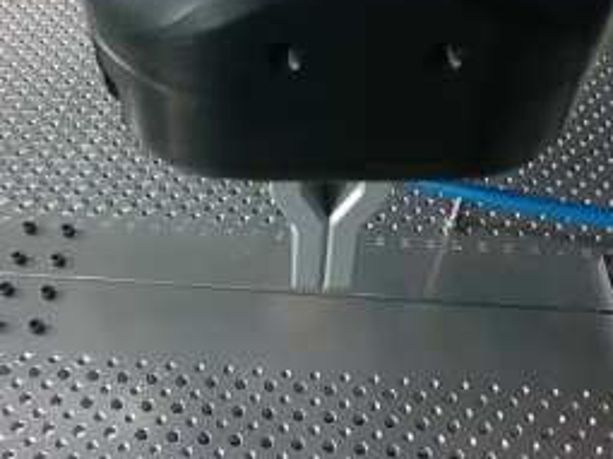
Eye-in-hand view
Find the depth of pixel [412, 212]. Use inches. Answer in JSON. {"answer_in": 23.8}
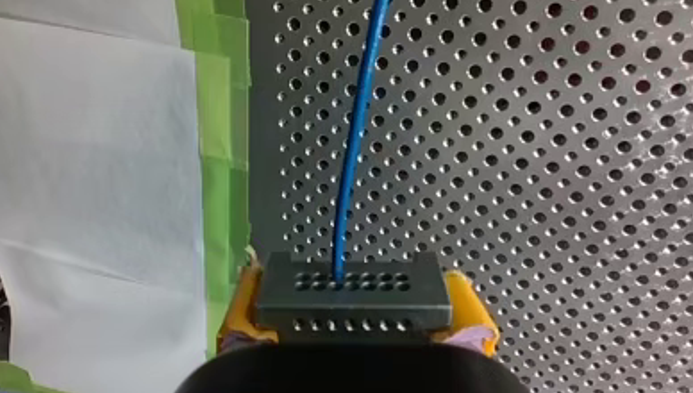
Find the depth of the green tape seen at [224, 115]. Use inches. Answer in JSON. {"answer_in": 15.9}
